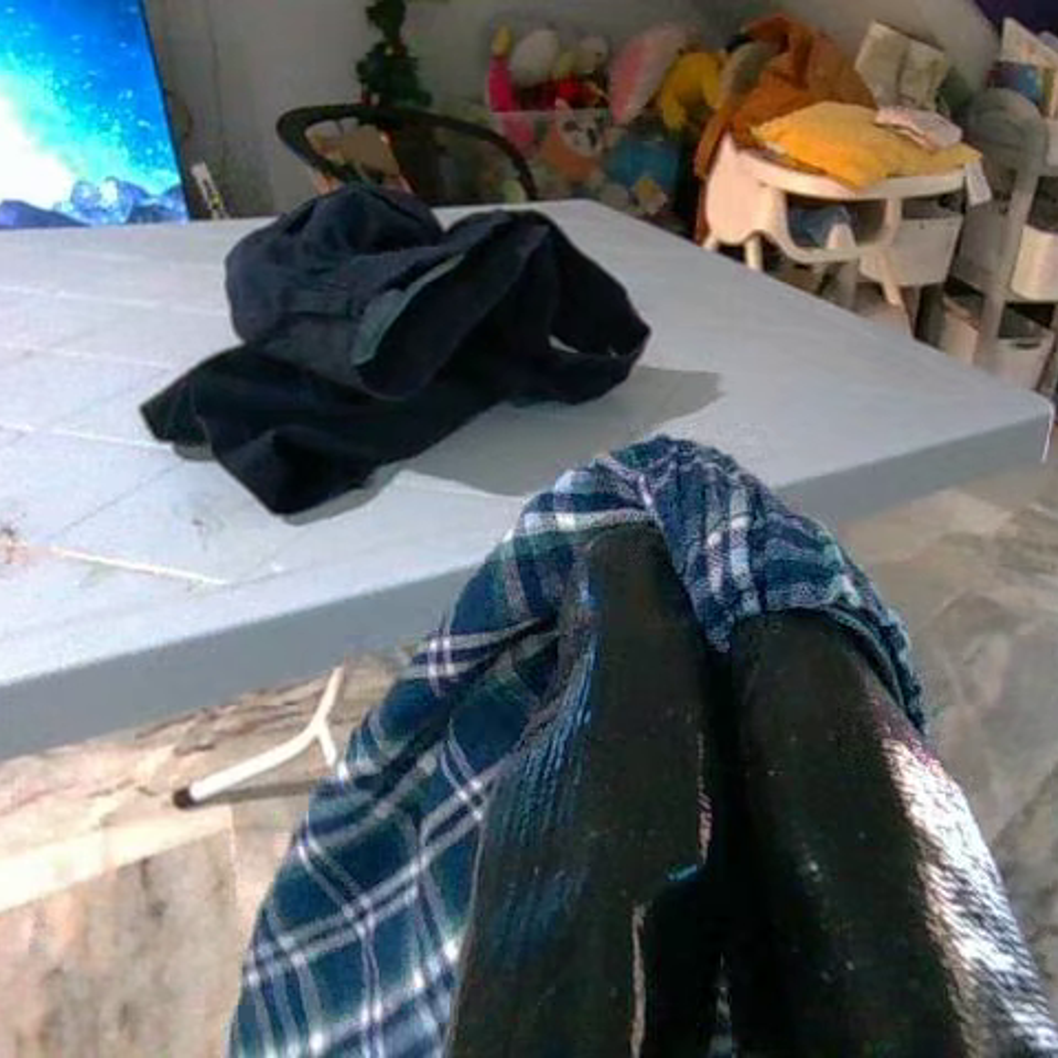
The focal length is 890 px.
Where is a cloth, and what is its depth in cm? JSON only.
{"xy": [389, 325], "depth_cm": 48.2}
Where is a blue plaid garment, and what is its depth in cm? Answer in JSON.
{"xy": [353, 948], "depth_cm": 12.9}
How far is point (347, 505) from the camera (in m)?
0.492
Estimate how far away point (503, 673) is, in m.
0.122
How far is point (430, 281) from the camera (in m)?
0.501
